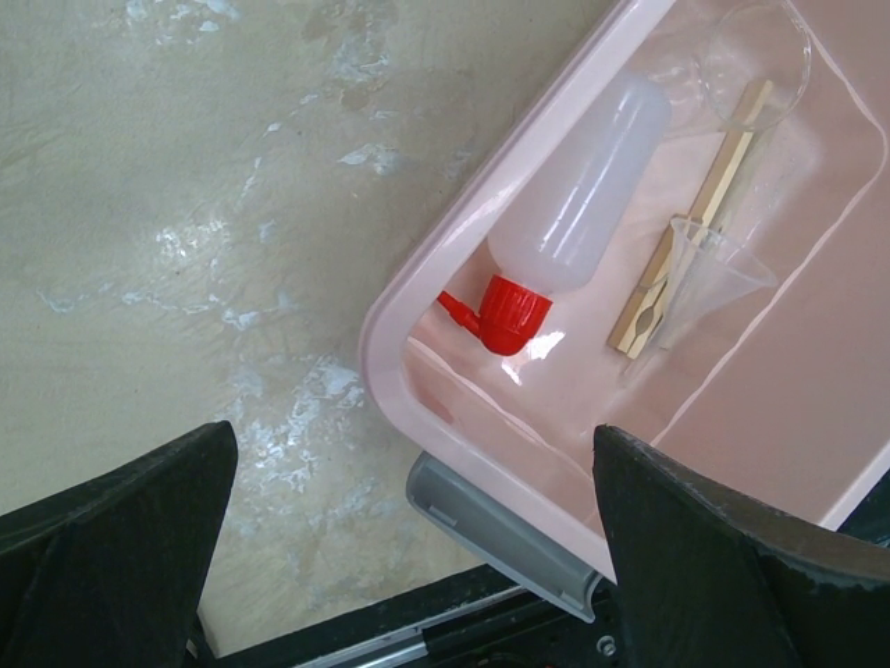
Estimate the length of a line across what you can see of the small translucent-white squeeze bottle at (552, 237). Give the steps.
Real size ≈ 14.9 cm
Edges: (478, 335), (664, 92)
Size in the image = √((664 − 478)² + (335 − 92)²) = 306 px
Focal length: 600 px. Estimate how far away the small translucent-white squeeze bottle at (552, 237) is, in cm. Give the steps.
Depth = focal length × real size ÷ size in the image = 600 × 14.9 ÷ 306 = 29.2 cm
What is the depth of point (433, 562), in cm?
38.3
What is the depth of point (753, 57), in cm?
34.9
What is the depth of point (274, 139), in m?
0.303
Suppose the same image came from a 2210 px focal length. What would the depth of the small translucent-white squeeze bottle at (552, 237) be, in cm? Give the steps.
Depth = focal length × real size ÷ size in the image = 2210 × 14.9 ÷ 306 = 107.6 cm
